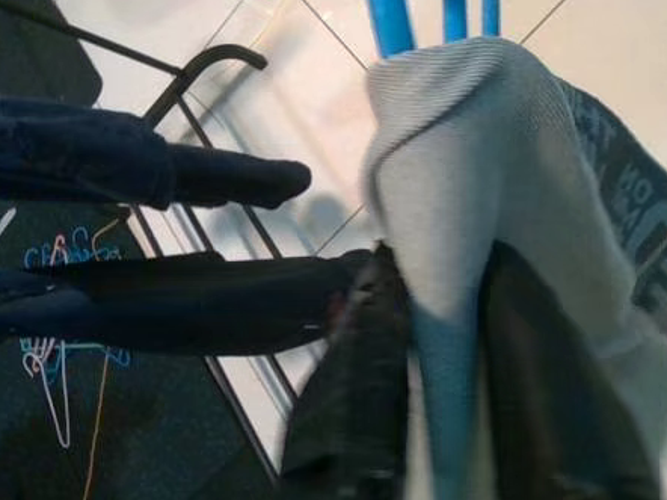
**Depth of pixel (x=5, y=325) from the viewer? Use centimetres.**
Maybe 50.4 centimetres.

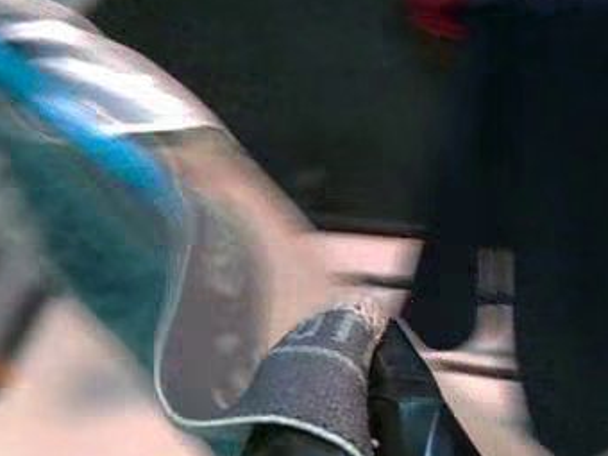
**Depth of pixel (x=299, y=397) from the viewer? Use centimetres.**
Maybe 8.1 centimetres.

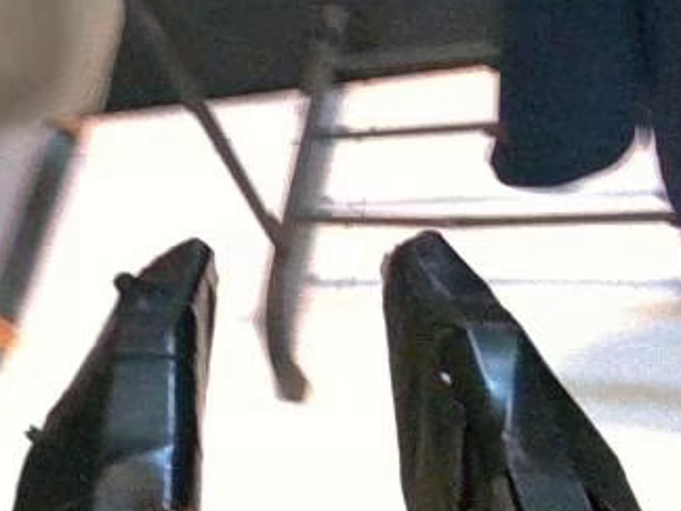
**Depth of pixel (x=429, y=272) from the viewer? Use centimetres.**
Maybe 9.2 centimetres.

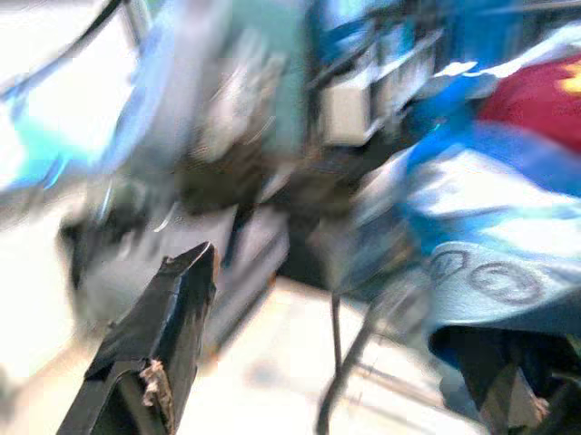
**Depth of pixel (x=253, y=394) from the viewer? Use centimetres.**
Maybe 88.2 centimetres.

